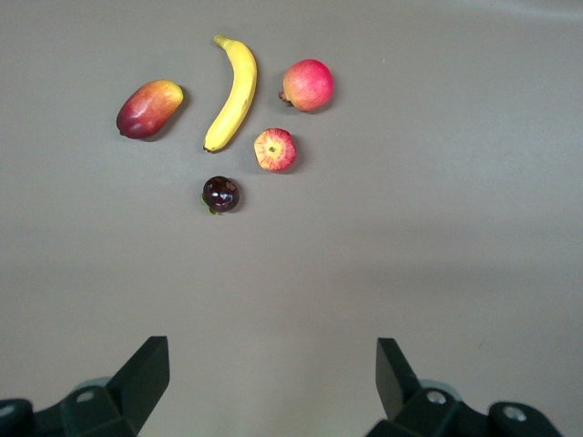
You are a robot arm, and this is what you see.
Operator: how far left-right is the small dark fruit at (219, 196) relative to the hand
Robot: Left: 4.4 in.
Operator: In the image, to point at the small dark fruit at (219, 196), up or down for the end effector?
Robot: Up.
